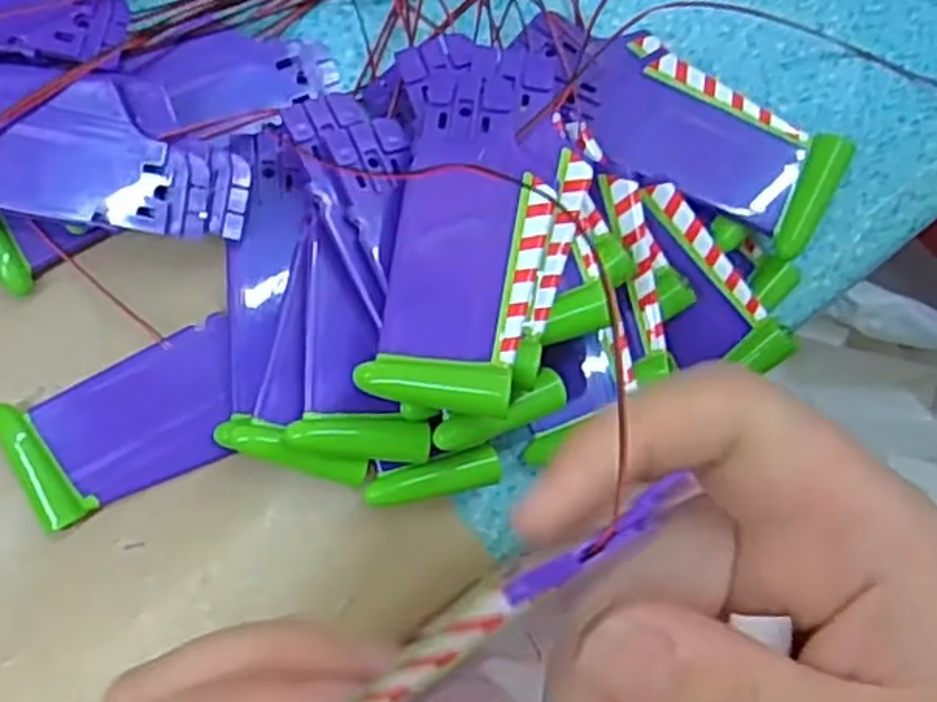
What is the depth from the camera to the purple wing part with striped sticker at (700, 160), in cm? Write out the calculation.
Opposite edges: (582, 80), (827, 209)
Actual size parallel to the image plane ≈ 8.1 cm
Size in the image = √((827 - 582)² + (209 - 80)²) = 277 px
Focal length ≈ 890 px
Distance = focal length · actual size / size in the image = 890 · 8.1 / 277 = 26.0 cm
